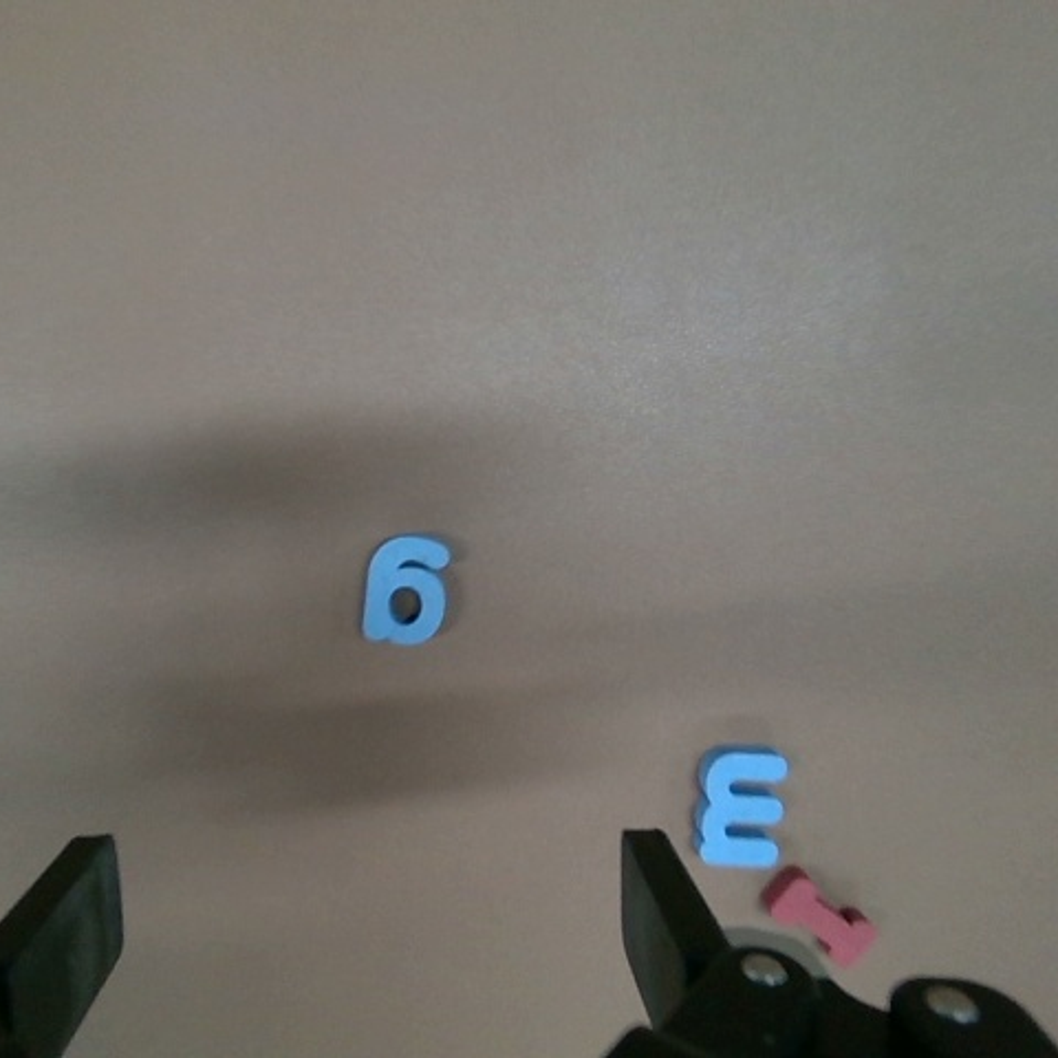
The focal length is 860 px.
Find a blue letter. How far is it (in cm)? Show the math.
Location: (406, 563)
Edges: (401, 644), (411, 537)
Size in the image = √((411 - 401)² + (644 - 537)²) = 107 px
Physical size ≈ 3.2 cm
Distance from the camera = focal length · physical size / size in the image = 860 · 3.2 / 107 = 25.7 cm
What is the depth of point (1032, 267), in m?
0.245
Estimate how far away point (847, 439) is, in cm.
25.4
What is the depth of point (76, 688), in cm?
27.5
